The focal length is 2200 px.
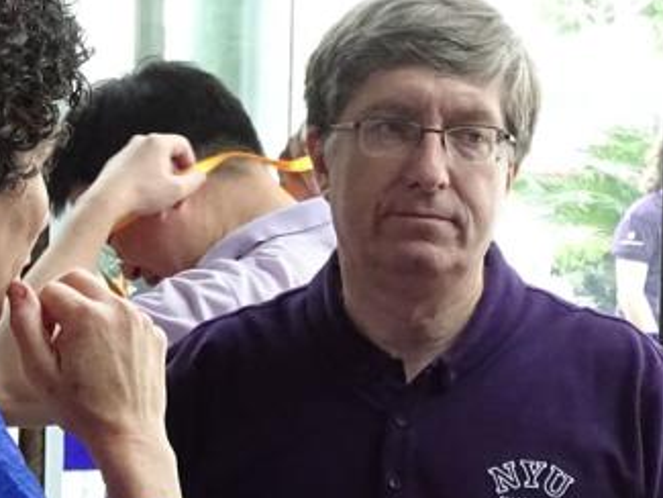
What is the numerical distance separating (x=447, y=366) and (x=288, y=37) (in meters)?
3.14

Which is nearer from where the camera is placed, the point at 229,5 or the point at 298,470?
the point at 298,470

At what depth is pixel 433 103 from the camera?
2633 millimetres

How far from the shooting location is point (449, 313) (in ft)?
8.55

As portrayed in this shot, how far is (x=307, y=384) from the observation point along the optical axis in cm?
258

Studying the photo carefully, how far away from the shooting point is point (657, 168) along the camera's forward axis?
454cm

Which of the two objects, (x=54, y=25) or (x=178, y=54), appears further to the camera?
(x=178, y=54)

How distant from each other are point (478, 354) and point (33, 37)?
34.7 inches

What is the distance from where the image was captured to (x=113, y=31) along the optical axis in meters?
5.77

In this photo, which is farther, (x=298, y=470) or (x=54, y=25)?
(x=298, y=470)

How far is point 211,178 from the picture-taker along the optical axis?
3538mm

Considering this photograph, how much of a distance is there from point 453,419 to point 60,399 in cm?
72

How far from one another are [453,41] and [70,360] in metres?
0.90

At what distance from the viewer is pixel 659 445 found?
257 cm

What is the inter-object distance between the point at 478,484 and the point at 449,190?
351 millimetres

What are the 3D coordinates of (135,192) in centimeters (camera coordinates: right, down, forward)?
(-30, -8, 336)

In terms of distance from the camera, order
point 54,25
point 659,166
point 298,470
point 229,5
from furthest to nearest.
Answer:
point 229,5 > point 659,166 > point 298,470 > point 54,25

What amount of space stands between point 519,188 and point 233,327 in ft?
7.24

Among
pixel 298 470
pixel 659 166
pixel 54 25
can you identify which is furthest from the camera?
pixel 659 166

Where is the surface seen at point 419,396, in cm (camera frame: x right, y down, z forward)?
(10, 17, 256)

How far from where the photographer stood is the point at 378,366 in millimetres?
2584

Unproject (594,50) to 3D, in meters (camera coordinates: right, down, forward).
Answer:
(0.56, -0.42, 4.66)

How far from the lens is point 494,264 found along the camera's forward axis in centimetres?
271
